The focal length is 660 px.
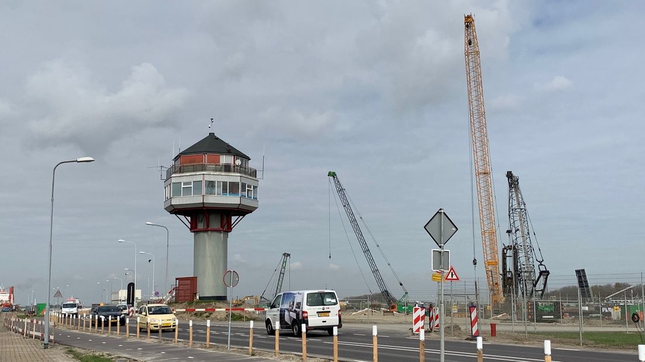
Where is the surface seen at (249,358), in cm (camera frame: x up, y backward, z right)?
(-541, -2027, -224)

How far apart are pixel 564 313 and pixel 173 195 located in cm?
3677

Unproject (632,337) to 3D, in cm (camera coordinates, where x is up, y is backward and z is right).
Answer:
(-692, -2934, 1368)

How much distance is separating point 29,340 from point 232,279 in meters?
17.6

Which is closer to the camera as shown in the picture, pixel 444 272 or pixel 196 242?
pixel 444 272

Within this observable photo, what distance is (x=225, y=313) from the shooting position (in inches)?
2359

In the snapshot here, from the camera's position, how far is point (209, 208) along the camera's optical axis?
63.5 metres

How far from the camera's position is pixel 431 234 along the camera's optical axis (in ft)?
45.6

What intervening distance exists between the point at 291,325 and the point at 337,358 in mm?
12460

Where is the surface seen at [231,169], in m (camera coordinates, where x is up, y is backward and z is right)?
(1.12, -65.19, -8.97)

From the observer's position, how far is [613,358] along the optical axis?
20.6m

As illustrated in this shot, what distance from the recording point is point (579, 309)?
84.1ft

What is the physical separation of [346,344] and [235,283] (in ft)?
18.0

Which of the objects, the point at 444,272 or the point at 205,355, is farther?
the point at 205,355

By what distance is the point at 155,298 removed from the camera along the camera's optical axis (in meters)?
69.8

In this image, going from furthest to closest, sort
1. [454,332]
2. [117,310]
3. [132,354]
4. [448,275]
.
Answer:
[117,310]
[454,332]
[132,354]
[448,275]

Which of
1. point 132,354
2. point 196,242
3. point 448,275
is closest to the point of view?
point 448,275

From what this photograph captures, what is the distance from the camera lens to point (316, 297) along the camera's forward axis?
28750 millimetres

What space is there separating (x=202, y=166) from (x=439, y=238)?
52.7 metres

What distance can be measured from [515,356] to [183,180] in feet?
159

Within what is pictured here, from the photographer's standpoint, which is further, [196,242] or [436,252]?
[196,242]

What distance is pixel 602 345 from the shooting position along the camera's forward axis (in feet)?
83.6

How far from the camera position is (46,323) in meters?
28.4
